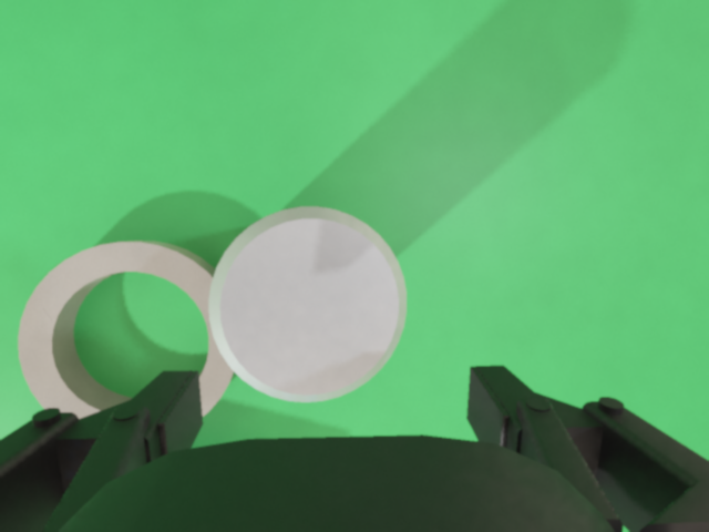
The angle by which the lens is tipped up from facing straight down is 11°.
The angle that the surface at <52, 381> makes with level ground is 0°.
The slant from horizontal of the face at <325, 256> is 0°.
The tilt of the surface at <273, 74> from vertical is 90°.
